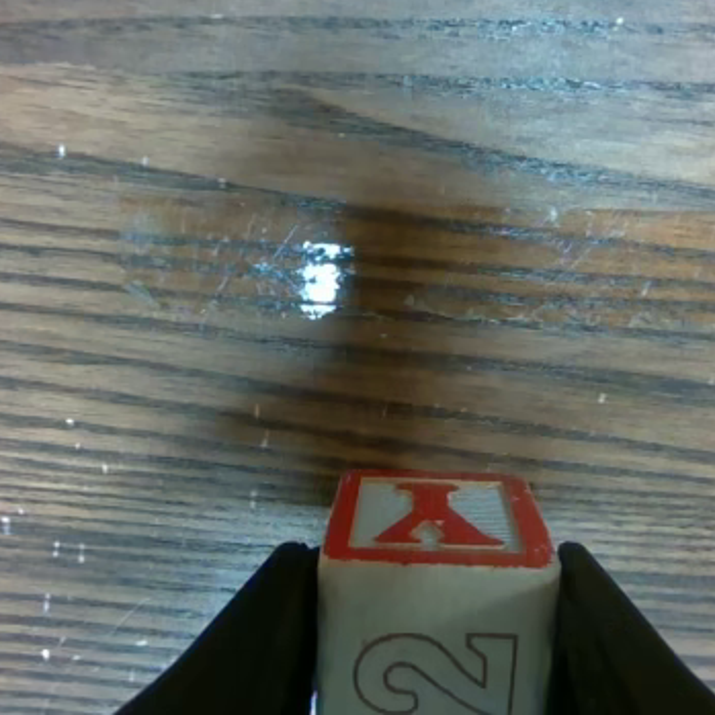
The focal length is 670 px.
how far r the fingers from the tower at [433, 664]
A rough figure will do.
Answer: 2 centimetres
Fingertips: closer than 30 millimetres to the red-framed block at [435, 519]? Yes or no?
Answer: Yes
